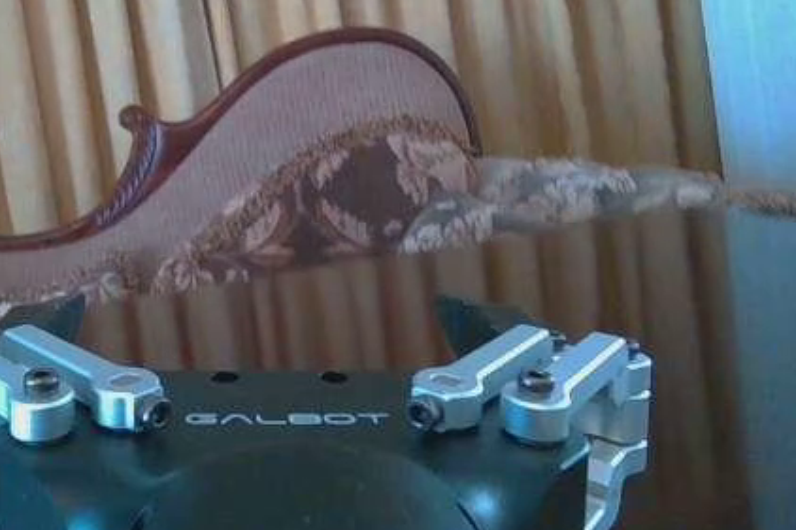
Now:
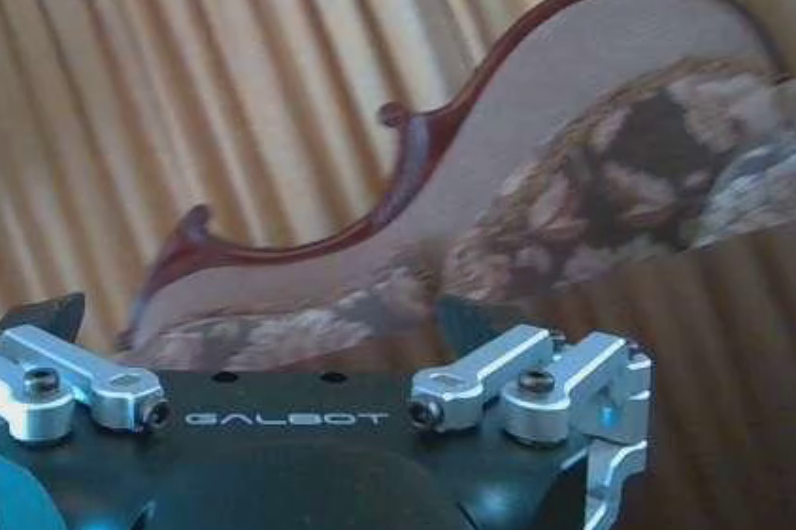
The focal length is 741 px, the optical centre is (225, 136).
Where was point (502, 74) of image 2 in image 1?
[247, 99]
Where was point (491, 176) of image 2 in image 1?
[216, 195]
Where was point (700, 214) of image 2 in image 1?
[390, 259]
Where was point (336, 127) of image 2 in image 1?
[78, 124]
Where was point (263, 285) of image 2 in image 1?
out of view
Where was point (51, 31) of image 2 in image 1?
out of view
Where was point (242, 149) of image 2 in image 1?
out of view
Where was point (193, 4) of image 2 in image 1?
out of view
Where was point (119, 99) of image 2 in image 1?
out of view
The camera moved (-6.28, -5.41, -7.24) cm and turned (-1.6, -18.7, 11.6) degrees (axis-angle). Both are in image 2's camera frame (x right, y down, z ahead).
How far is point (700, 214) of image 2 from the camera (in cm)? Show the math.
Match in image 1: (390, 259)
Lens distortion: small
Without the rotation = (390, 259) rotated by (1.6, 18.7, -11.6) degrees = (696, 187)
Shift in y = 187 - 214 = -27 px
Pixels from centre = 187 - 136 = 51 px
Depth = (focal length · move down - pixels from centre · move ahead) / shift = (741 · (-5.41) - 51 · (-7.24)) / (-27) = (-4008.81 - (-369.24)) / (-27) = -3639.57 / (-27) = 134.8 cm
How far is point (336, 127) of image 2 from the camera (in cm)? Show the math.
Match in image 1: (78, 124)
Lens distortion: small
Without the rotation = (78, 124) rotated by (1.6, 18.7, -11.6) degrees = (319, 109)
Shift in y = 109 - 127 = -18 px
Pixels from centre = 109 - 136 = -27 px
Depth = (focal length · move down - pixels from centre · move ahead) / shift = (741 · (-5.41) - (-27) · (-7.24)) / (-18) = (-4008.81 - 195.48) / (-18) = -4204.29 / (-18) = 233.6 cm
